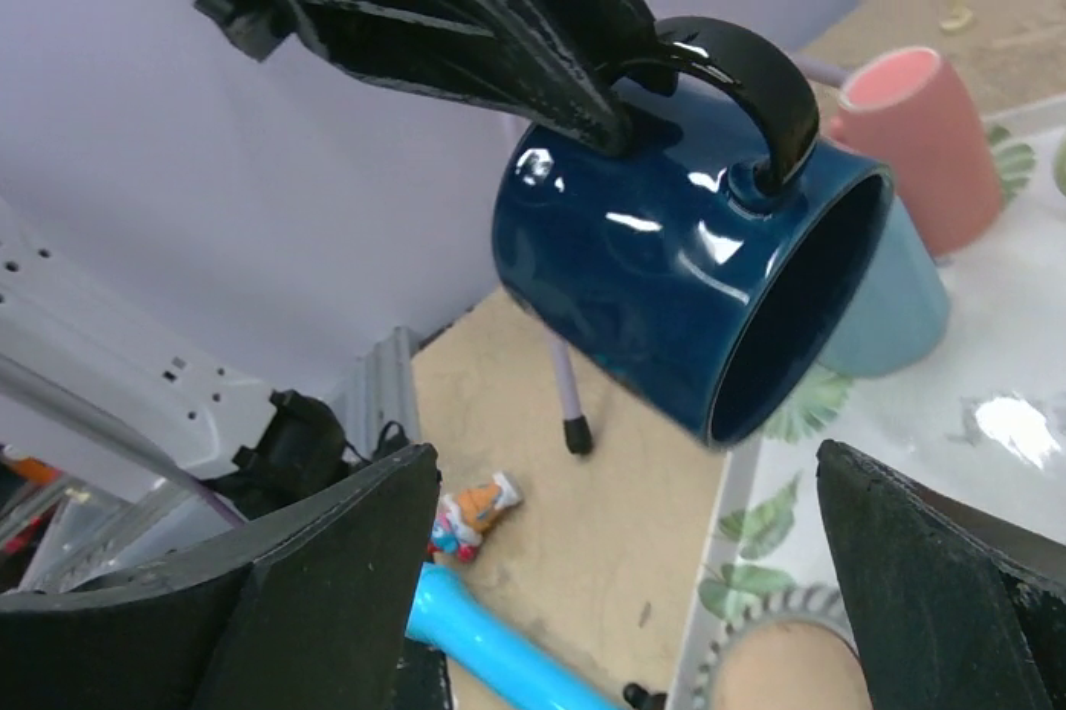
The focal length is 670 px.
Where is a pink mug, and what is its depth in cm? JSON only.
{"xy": [906, 121], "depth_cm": 35.7}
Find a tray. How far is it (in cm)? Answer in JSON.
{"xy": [1005, 420], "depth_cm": 32.2}
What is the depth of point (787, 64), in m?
0.125
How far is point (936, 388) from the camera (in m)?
0.354
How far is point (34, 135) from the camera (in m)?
0.571
